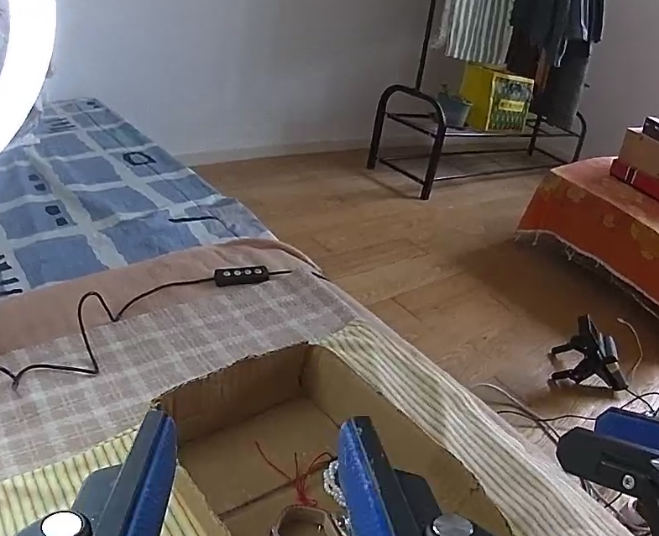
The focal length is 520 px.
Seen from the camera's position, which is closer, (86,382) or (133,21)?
(86,382)

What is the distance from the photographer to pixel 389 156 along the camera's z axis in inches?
87.37

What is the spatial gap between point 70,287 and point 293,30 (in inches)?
62.15

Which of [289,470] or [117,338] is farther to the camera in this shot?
[117,338]

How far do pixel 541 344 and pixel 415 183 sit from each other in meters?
1.003

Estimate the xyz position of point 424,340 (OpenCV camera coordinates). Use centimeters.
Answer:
(22.0, 16.3, 116.9)

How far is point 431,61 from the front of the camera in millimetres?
2086

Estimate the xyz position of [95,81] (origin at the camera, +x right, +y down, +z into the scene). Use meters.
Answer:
(-0.723, -0.606, 1.450)

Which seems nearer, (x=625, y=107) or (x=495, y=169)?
(x=495, y=169)

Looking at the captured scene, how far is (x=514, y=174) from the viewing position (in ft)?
8.145

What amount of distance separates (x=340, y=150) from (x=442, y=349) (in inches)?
52.21

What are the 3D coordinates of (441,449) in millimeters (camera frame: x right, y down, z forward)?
(90, 138, 378)

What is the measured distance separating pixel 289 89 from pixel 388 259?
89.0 centimetres

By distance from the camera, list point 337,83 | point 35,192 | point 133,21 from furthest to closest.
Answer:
point 337,83, point 133,21, point 35,192

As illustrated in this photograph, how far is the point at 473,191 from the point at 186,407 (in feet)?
6.298

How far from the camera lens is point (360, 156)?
2245 mm

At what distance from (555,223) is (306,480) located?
4.852 ft

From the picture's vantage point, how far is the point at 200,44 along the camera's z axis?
162.6 cm

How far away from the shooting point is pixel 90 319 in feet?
1.713

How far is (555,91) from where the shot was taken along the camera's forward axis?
2256 mm

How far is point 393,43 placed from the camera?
2.165m

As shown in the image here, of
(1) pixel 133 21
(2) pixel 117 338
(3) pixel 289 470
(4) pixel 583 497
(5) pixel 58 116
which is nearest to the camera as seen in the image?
(3) pixel 289 470

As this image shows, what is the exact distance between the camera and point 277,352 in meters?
0.438
